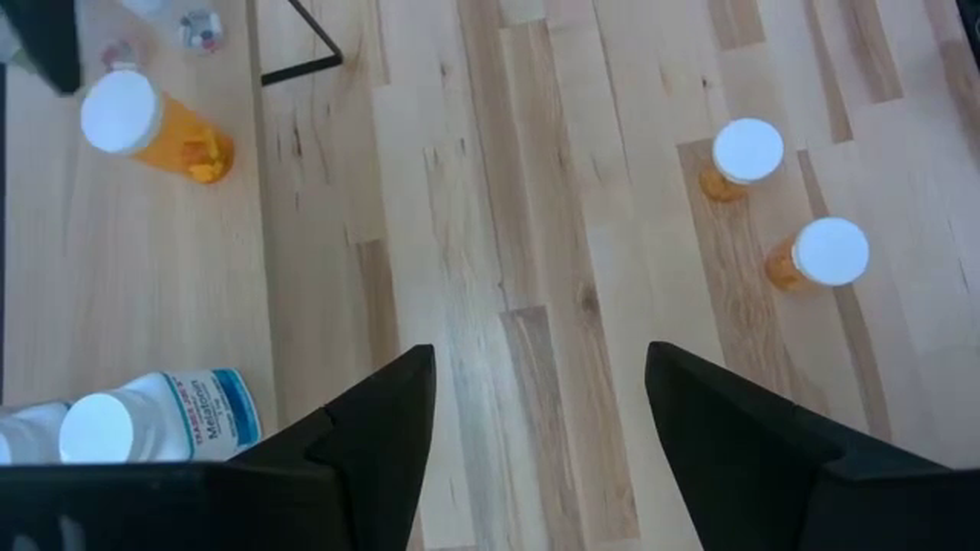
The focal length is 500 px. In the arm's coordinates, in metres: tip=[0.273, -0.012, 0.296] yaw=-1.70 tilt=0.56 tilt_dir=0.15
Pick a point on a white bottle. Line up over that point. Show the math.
White bottle: at (178, 418)
Spot straight below the gripper: (574, 374)
Offset right in the image ≈ -0.180 m
Offset up in the image ≈ -0.021 m
Image right, in the arm's axes = (cos(yaw), sin(yaw)) = (cos(-1.70), sin(-1.70)) = (-0.129, -0.992)
Image up, in the arm's axes = (-sin(yaw), cos(yaw)) = (0.992, -0.129)
Move = offset right × image right + offset up × image up = -0.180 × (-0.129, -0.992) + (-0.021) × (0.992, -0.129) = (0.002, 0.181) m
Target = tip + move = (0.273, -0.012) + (0.002, 0.181) = (0.275, 0.169) m
Length of the move = √(0.002² + 0.181²) = 0.181 m
Lined up before moving (within 0.02 m)? 0.181 ≥ 0.02, so no
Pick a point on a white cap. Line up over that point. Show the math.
White cap: at (832, 250)
Spot straight below the gripper: (574, 374)
Offset right in the image ≈ 0.171 m
Offset up in the image ≈ 0.079 m
Image right, in the arm's axes = (cos(yaw), sin(yaw)) = (cos(-1.70), sin(-1.70)) = (-0.129, -0.992)
Image up, in the arm's axes = (-sin(yaw), cos(yaw)) = (0.992, -0.129)
Move = offset right × image right + offset up × image up = 0.171 × (-0.129, -0.992) + 0.079 × (0.992, -0.129) = (0.056, -0.180) m
Target = tip + move = (0.273, -0.012) + (0.056, -0.180) = (0.329, -0.192) m
Length of the move = √(0.056² + (-0.180)²) = 0.189 m
Lined up before moving (within 0.02 m)? 0.189 ≥ 0.02, so no
